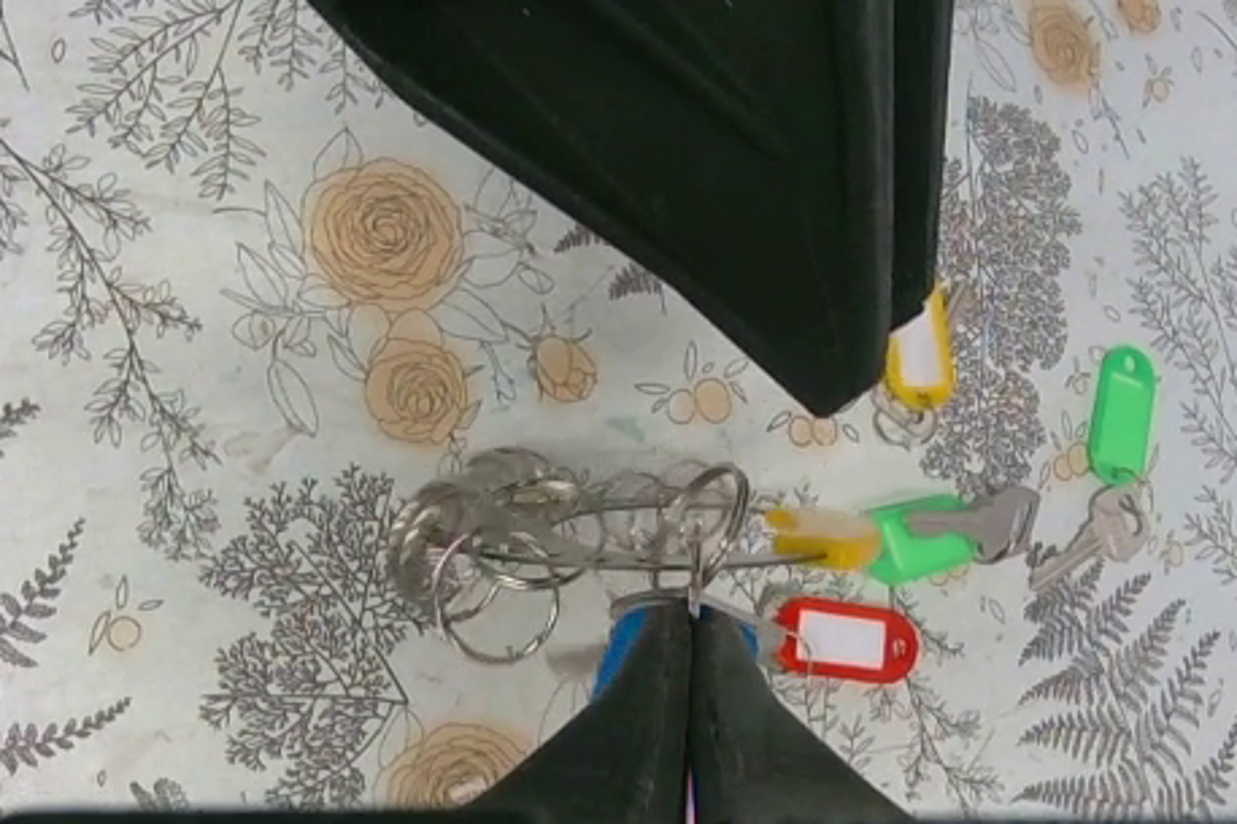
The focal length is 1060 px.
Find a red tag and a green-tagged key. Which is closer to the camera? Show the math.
Red tag: pixel (841, 638), depth ≈ 30.8 cm
Green-tagged key: pixel (1116, 447), depth ≈ 34.9 cm
Compare the depths: 30.8 < 34.9
Closer to the camera: red tag
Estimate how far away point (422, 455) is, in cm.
27.1
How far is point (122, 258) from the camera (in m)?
0.248
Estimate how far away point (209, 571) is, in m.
0.251
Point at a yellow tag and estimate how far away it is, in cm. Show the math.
Pixel: (841, 541)
Endpoints: (776, 538), (879, 538)
Size in pixels = 879 - 776 = 103 px
True size ≈ 3.0 cm
Depth = focal length * true size / size in pixels = 1060 * 3.0 / 103 = 30.9 cm
